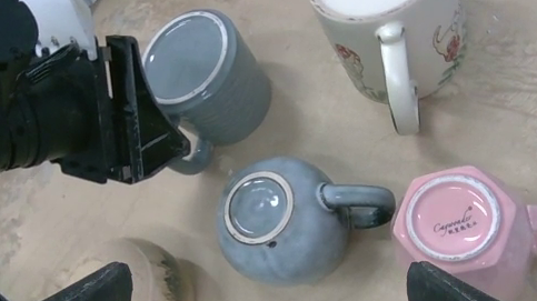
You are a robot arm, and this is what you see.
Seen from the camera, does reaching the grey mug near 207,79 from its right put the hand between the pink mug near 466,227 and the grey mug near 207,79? yes
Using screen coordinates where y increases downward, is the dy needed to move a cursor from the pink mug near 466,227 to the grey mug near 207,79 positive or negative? negative
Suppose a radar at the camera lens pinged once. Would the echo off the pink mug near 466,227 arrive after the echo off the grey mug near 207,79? no
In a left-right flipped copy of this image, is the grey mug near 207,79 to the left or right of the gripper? right
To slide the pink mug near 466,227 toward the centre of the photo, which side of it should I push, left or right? right
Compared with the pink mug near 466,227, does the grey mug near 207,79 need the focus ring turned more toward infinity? yes
